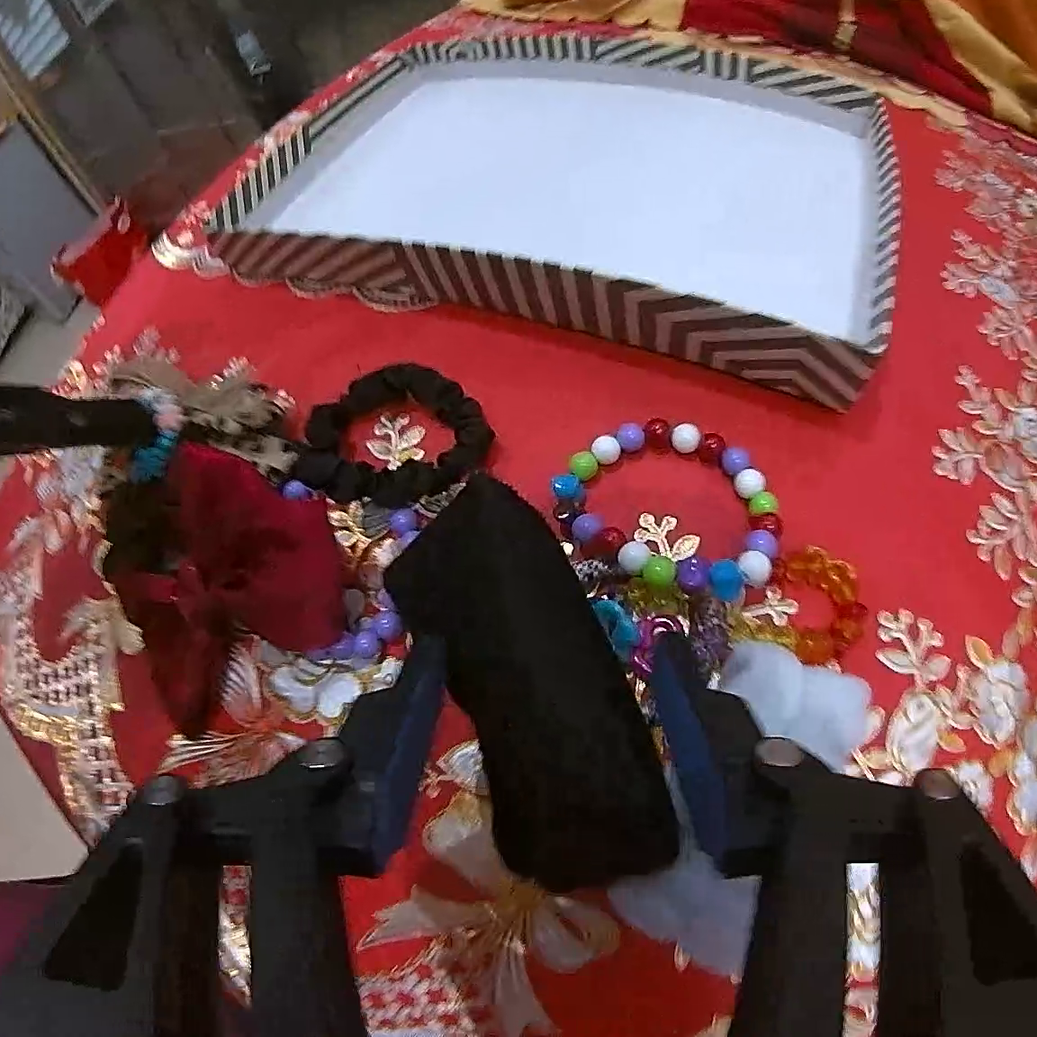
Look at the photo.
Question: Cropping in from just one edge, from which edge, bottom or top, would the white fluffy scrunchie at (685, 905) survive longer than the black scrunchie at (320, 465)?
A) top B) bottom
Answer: A

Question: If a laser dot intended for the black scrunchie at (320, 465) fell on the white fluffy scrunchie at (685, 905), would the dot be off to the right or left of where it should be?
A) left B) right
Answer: B

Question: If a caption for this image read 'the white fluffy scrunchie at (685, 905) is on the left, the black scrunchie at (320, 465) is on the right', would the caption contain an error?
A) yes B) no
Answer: A

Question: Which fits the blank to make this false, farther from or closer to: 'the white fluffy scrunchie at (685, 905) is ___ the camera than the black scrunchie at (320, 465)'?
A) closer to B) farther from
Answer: B

